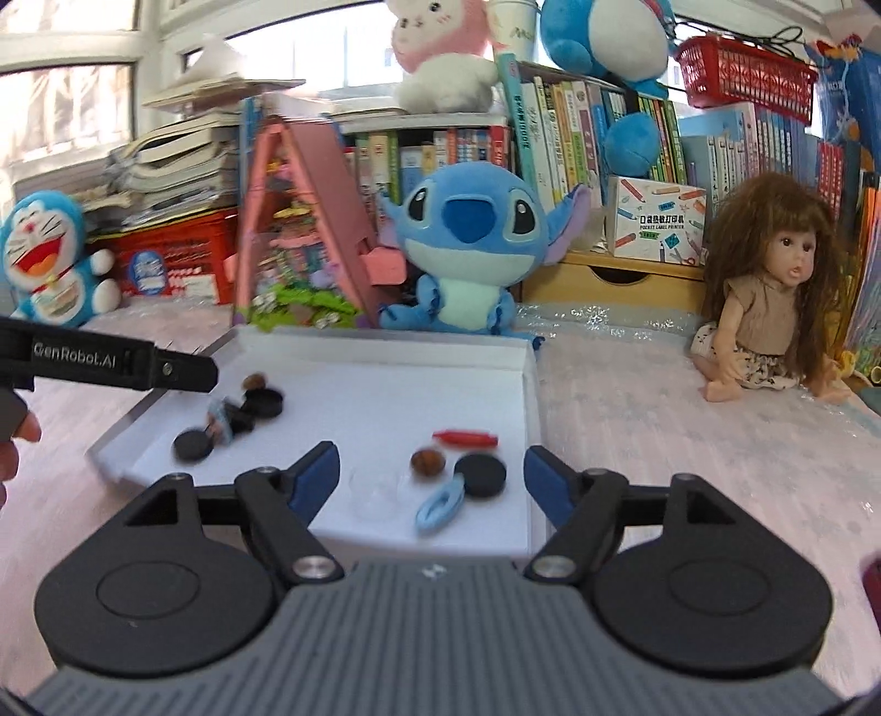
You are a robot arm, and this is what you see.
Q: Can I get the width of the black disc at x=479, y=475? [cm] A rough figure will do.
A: 3 cm
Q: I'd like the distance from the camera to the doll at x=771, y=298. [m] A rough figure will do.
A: 0.32 m
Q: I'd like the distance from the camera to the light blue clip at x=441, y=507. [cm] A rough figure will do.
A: 23 cm
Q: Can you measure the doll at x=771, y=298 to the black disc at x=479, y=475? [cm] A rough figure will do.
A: 36 cm
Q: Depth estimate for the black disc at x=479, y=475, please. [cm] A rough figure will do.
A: 24 cm
